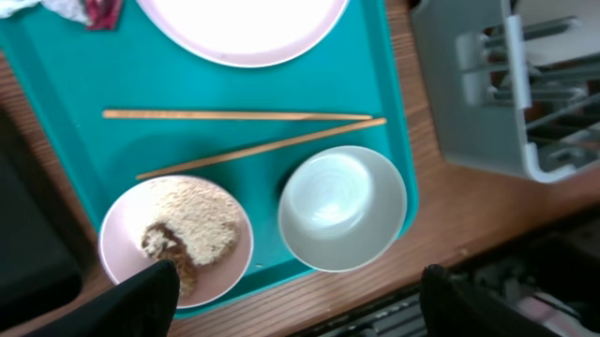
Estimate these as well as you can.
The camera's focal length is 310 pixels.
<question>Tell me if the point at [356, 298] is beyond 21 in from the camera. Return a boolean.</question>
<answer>false</answer>
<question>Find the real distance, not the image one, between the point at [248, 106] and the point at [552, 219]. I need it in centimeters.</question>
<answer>40.4 cm</answer>
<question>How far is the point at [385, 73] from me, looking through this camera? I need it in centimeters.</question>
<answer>28.9 cm</answer>
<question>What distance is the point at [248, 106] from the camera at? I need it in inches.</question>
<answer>11.0 in</answer>
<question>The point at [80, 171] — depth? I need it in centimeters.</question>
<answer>25.8 cm</answer>
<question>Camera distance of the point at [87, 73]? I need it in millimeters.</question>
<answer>249 mm</answer>
